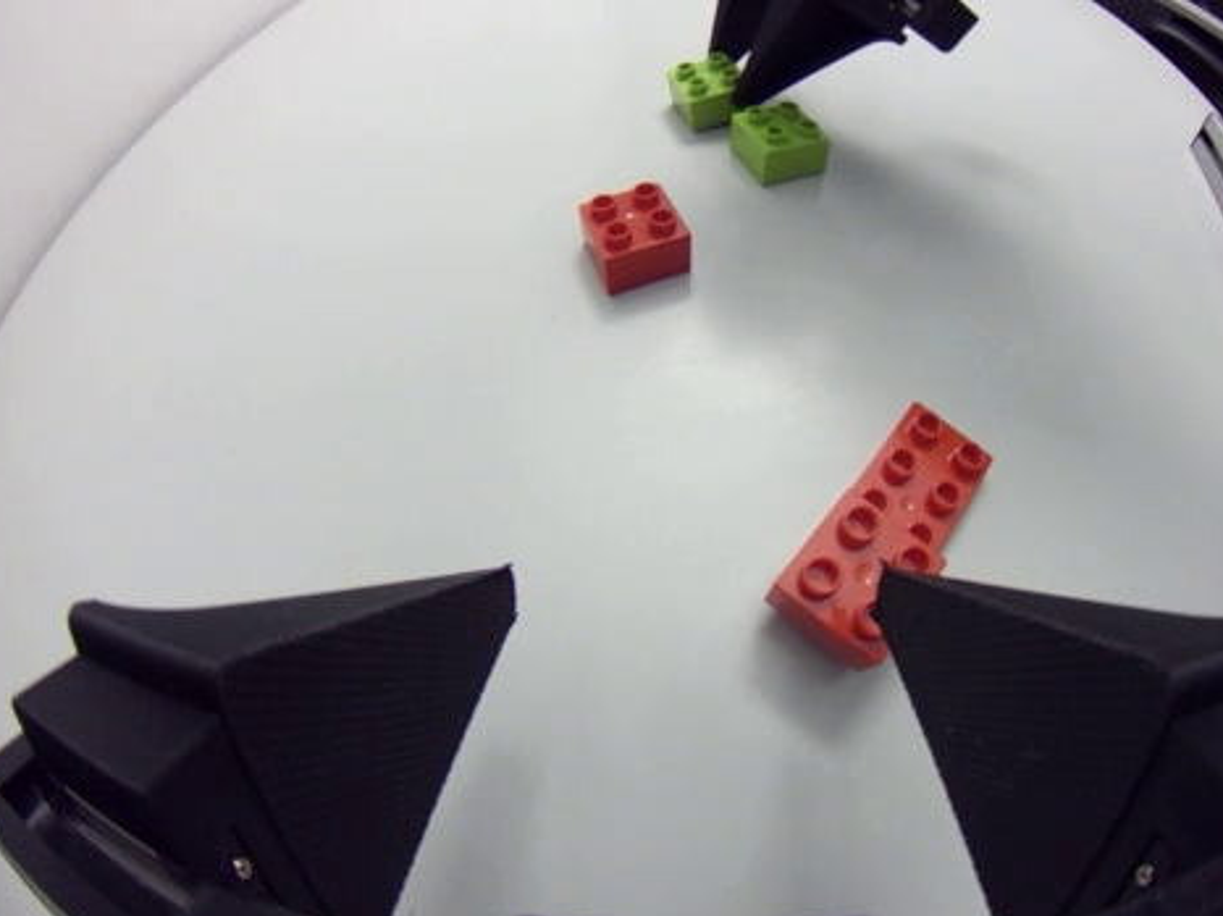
Width of the red two-by-two brick @ (633, 227) please. Tell me briefly.
Answer:
About 31 millimeters, judging by the image.
